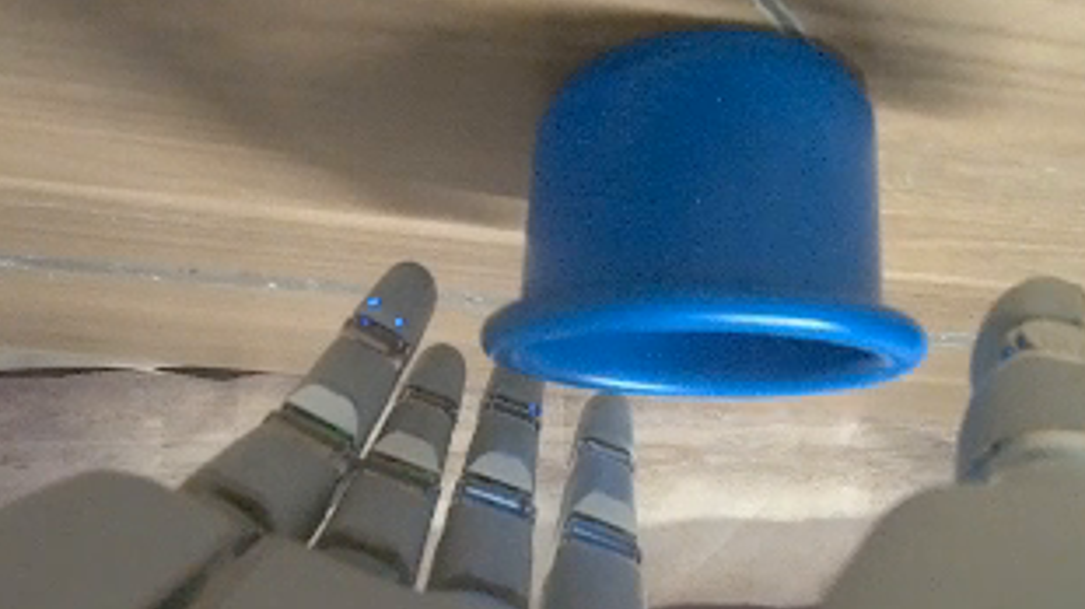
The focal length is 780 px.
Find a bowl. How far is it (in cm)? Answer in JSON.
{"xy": [705, 211], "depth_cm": 11.1}
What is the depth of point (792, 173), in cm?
11.2
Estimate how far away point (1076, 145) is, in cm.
15.9
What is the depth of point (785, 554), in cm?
58.8
